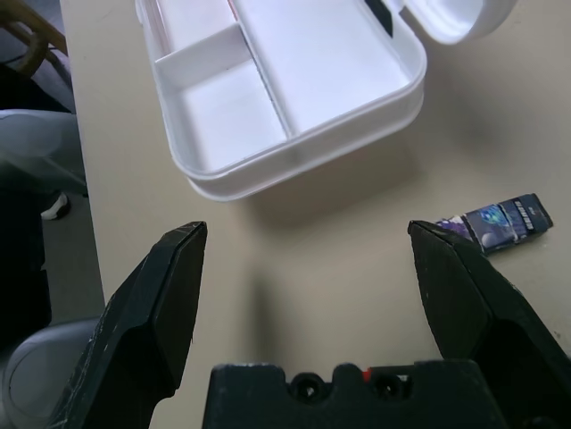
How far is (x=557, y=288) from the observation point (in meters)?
0.129

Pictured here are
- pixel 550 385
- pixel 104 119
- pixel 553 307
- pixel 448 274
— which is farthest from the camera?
pixel 104 119

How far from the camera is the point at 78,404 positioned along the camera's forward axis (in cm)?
6.2

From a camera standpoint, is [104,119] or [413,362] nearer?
[413,362]

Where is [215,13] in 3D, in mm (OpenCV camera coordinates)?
(-36, -109, 191)

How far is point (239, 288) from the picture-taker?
15.0cm

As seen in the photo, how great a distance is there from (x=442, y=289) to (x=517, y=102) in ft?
0.368

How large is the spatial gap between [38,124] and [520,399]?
44.5 cm

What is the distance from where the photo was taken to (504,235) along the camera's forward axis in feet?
0.421

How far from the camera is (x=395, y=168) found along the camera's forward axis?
157mm

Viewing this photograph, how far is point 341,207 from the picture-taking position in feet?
0.510

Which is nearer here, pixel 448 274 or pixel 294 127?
pixel 448 274

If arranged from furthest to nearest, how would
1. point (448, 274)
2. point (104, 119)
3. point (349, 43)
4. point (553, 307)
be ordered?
point (104, 119)
point (349, 43)
point (553, 307)
point (448, 274)

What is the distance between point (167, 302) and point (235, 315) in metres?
0.065

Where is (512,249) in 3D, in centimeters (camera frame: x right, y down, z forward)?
(9.2, 1.4, 13.8)

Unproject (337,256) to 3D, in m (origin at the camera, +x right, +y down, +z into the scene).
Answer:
(0.024, 0.018, 0.148)

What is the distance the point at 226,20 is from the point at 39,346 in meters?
0.284

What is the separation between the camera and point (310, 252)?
0.150 m

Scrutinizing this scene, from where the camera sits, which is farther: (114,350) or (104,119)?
(104,119)

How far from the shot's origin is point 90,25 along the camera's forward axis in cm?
22.3

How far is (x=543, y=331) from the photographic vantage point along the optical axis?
0.071 metres

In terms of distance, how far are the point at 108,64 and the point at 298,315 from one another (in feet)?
0.601

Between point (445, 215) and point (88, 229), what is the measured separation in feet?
3.473
